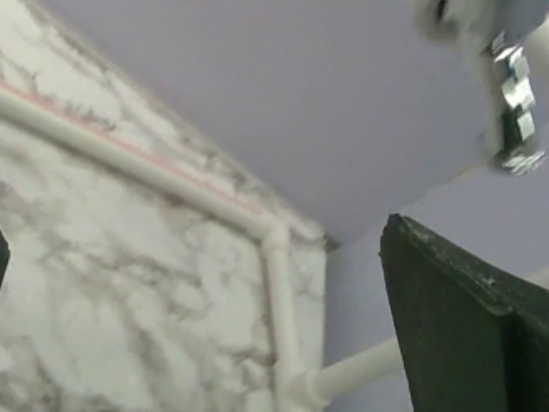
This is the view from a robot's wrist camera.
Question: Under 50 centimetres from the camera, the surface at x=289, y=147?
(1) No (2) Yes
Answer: (1)

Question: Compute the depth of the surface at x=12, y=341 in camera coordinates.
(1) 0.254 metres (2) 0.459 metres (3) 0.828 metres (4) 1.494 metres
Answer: (2)

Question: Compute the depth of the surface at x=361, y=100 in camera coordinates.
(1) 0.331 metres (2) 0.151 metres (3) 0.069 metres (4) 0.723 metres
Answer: (4)

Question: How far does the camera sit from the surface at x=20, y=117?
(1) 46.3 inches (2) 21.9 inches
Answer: (2)

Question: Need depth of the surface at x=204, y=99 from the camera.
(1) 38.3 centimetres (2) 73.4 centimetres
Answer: (2)

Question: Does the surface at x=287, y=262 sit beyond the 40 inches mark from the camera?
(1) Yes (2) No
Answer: (2)

